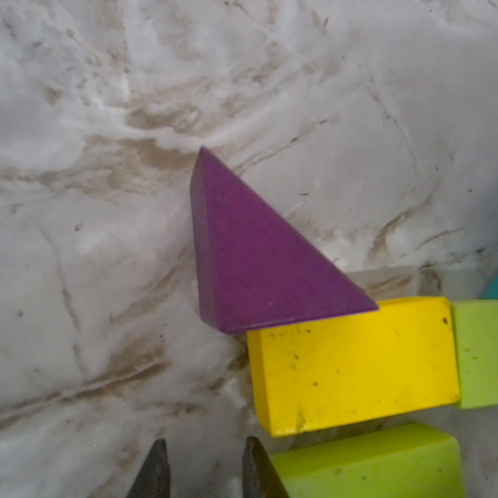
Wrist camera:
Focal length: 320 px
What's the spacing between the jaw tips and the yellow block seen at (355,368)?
5 cm.
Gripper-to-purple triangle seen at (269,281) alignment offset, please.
1 cm right, 5 cm up.
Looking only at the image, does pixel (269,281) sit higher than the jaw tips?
Yes.
